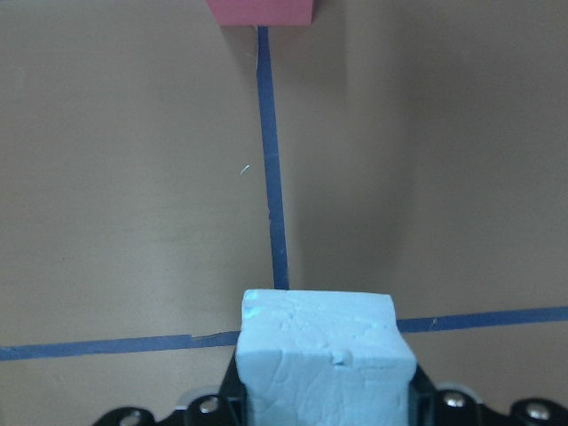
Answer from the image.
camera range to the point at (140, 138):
270 mm.
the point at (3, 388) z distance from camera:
287 mm.
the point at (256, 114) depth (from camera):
267 mm.
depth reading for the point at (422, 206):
270 mm.
